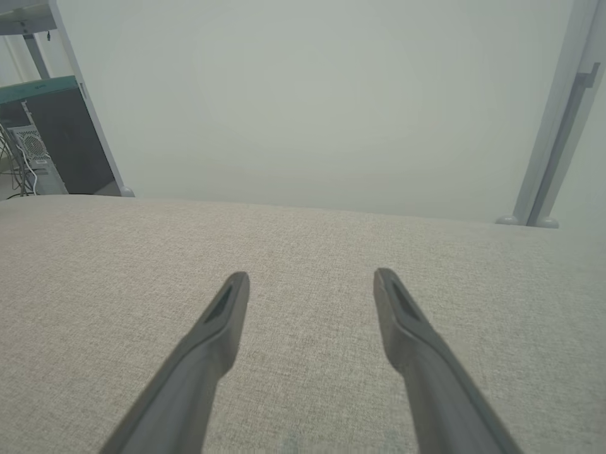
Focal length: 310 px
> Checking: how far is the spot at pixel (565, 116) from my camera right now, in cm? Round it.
Approx. 51cm
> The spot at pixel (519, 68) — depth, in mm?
Approx. 497mm
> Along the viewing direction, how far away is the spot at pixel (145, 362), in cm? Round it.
Approx. 19cm
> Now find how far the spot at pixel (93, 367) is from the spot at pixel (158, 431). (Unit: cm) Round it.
Approx. 18cm
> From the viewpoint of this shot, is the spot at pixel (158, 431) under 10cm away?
Yes
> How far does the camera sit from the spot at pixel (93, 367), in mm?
Approx. 186mm
